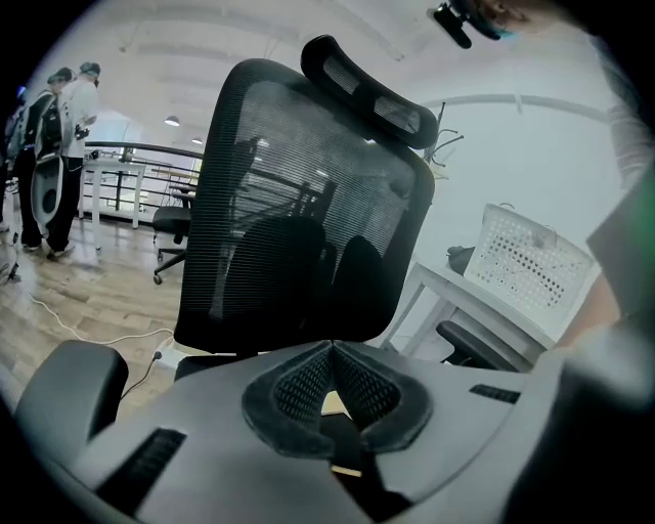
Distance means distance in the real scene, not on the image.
**Question:** How far do you reckon the point at 465,168 is from the point at 471,225?
**Answer:** about 0.425 metres

**Question:** Of the point at 202,202 and the point at 363,361, which is a longer way from the camera?
**Answer:** the point at 202,202

**Question:** Can you see whether the point at 471,225 or the point at 444,241 is farther from the camera?
**Answer:** the point at 444,241

**Question:** What is the depth value of the point at 442,254?
**Answer:** about 0.874 metres

**Question:** So how far is the point at 442,254 from the point at 363,361?
**Answer:** about 1.053 metres

**Question:** Where along the depth axis is the point at 449,201, counting from the camera?
**Answer:** about 0.859 metres

